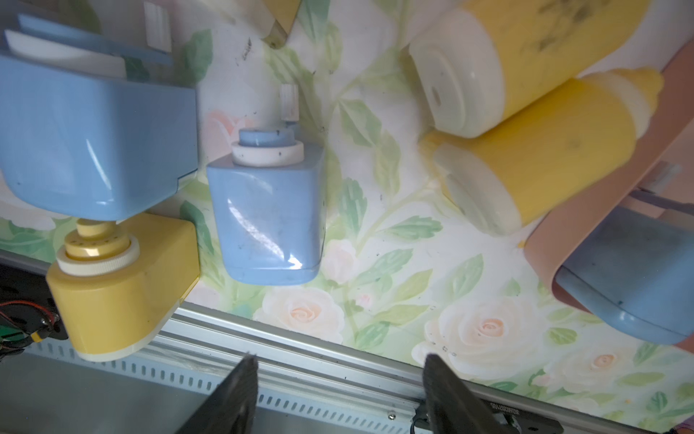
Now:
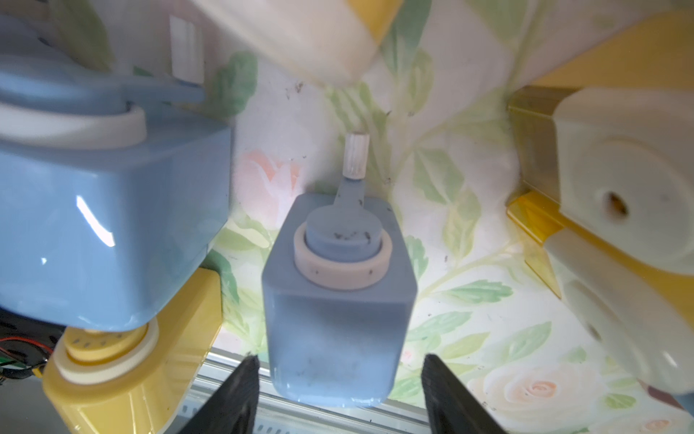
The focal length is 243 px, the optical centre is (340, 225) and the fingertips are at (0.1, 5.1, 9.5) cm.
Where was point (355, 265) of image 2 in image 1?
[268, 148]
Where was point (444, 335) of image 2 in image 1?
[393, 275]
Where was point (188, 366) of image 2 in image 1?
[166, 296]
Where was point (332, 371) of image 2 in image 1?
[264, 241]
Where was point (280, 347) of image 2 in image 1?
[223, 223]
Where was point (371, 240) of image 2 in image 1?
[280, 133]
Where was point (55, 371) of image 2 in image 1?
[56, 268]
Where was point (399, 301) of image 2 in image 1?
[302, 173]
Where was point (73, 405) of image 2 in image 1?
[70, 291]
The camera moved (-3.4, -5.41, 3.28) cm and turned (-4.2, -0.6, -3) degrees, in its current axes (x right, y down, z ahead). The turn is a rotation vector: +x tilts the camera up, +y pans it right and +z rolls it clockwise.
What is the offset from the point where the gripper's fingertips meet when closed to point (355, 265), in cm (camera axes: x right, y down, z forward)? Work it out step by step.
Match in image 1: (268, 148)
Lens distortion: small, but non-square pixels can throw off triangulation
Estimated depth ~ 7.9 cm
Right of the camera = (x - centre x) * depth / focal length = (355 - 340) * 7.9 / 243 = 0.5 cm
Down from the camera = (y - centre y) * depth / focal length = (265 - 225) * 7.9 / 243 = 1.3 cm
From the fingertips = (right, down, depth) - fingertips = (0.5, 1.3, 7.9) - (0.1, 5.1, 9.5) = (0.4, -3.8, -1.6) cm
Is that point where the fingertips would close? no
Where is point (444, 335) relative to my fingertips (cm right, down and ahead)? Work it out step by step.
Match in image 1: (393, 275)
Lens distortion: small
Without the rotation = (393, 275) rotated by (4.2, 0.6, 3) degrees = (393, 260)
Parallax in y = 260 - 335 = -75 px
Pixels from centre = 260 - 225 = 35 px
Depth = (focal length * move down - pixels from centre * move ahead) / parallax = (243 * (-5.41) - 35 * 3.28) / (-75) = (-1314.63 - 114.8) / (-75) = -1429.43 / (-75) = 19.1 cm
Right of the camera ~ 8.1 cm
Down from the camera ~ 8.1 cm
From the fingertips = (right, down, depth) - fingertips = (8.1, 8.1, 19.1) - (0.1, 5.1, 9.5) = (8.0, 3.0, 9.6) cm
Is that point where the fingertips would close? no
